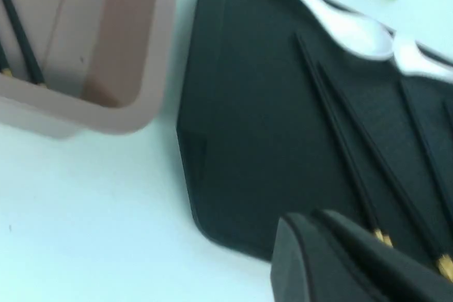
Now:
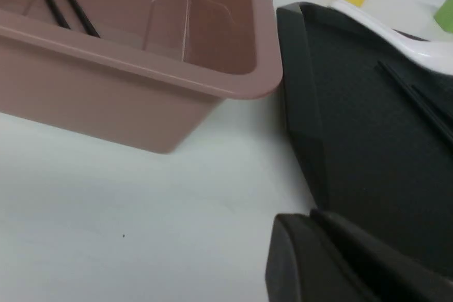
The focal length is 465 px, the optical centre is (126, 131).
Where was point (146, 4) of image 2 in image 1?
out of view
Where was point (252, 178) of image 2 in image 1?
[140, 164]
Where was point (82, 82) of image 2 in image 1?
out of view
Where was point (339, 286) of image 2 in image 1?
on the gripper
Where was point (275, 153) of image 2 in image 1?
[168, 136]
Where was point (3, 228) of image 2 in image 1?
out of view
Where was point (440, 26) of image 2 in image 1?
out of view
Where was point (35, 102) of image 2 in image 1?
out of view
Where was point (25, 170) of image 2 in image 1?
out of view
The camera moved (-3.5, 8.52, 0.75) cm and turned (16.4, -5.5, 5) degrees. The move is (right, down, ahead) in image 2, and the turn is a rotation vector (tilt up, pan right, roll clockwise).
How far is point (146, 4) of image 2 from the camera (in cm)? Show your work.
Same point in image 1: out of view, so can't triangulate
Depth by eye ≈ 43.1 cm
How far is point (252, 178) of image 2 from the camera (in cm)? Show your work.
Same point in image 1: (140, 164)
Lens distortion: small
Corrected for the turn = (140, 164) rotated by (-16.4, 5.5, -5) degrees = (197, 302)
Disparity in y = 302 - 178 = 124 px
Pixels from centre = 302 - 131 = 171 px
Depth = (focal length × move down - pixels from centre × move ahead) / disparity = (465 × 8.52 - 171 × 0.75) / 124 = (3961.8 - 128.25) / 124 = 3833.55 / 124 = 30.9 cm
